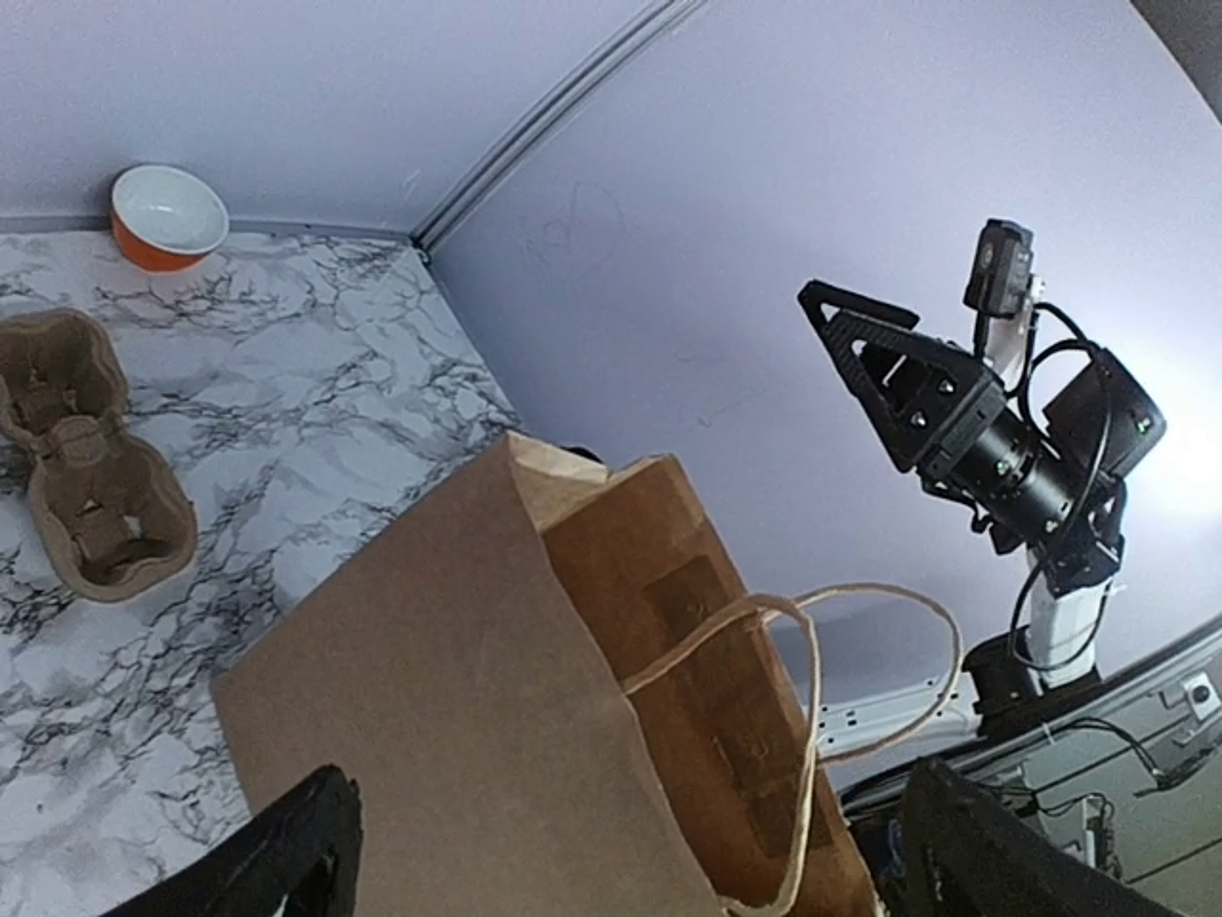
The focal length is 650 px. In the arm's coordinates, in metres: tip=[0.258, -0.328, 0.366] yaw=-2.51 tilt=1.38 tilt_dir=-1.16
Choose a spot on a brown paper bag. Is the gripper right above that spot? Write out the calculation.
Brown paper bag: pixel (455, 667)
Where the gripper would land: (170, 888)
Gap right in the picture ~ 0.027 m
Gap up in the picture ~ 0.083 m
Picture right, in the arm's axes = (cos(yaw), sin(yaw)) = (cos(-2.51), sin(-2.51)) = (-0.807, -0.590)
Picture up, in the arm's axes = (-sin(yaw), cos(yaw)) = (0.590, -0.807)
Move = gap right * picture right + gap up * picture up = 0.027 * (-0.807, -0.590) + 0.083 * (0.590, -0.807) = (0.027, -0.083) m
New position = tip + move = (0.258, -0.328) + (0.027, -0.083) = (0.285, -0.411) m
Length of the move = sqrt(0.027**2 + (-0.083)**2) = 0.087 m
Lined up (within 0.02 m)? 0.087 >= 0.02, so no
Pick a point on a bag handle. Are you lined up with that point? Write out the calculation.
Bag handle: pixel (753, 606)
Where the gripper would land: (170, 888)
Gap right in the picture ~ 0.128 m
Gap up in the picture ~ 0.132 m
Picture right, in the arm's axes = (cos(yaw), sin(yaw)) = (cos(-2.51), sin(-2.51)) = (-0.807, -0.590)
Picture up, in the arm's axes = (-sin(yaw), cos(yaw)) = (0.590, -0.807)
Move = gap right * picture right + gap up * picture up = 0.128 * (-0.807, -0.590) + 0.132 * (0.590, -0.807) = (-0.025, -0.182) m
New position = tip + move = (0.258, -0.328) + (-0.025, -0.182) = (0.233, -0.510) m
Length of the move = sqrt((-0.025)**2 + (-0.182)**2) = 0.184 m
Lined up (within 0.02 m)? 0.184 >= 0.02, so no
